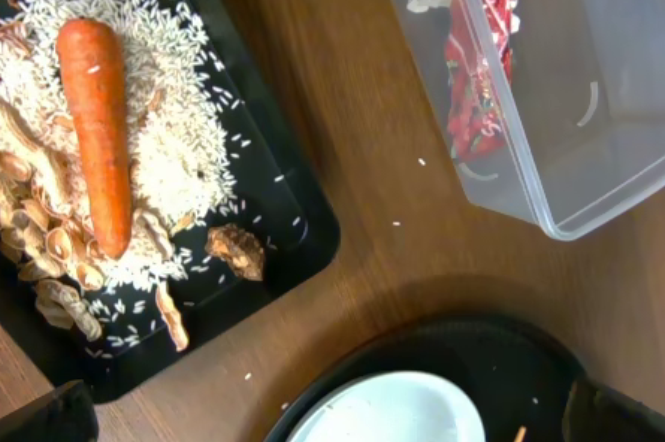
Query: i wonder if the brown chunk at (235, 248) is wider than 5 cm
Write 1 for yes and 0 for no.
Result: 0
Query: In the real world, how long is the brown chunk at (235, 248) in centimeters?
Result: 4.2 cm
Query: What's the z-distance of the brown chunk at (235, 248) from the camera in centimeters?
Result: 30.7 cm
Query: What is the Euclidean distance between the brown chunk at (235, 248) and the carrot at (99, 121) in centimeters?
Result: 10.6 cm
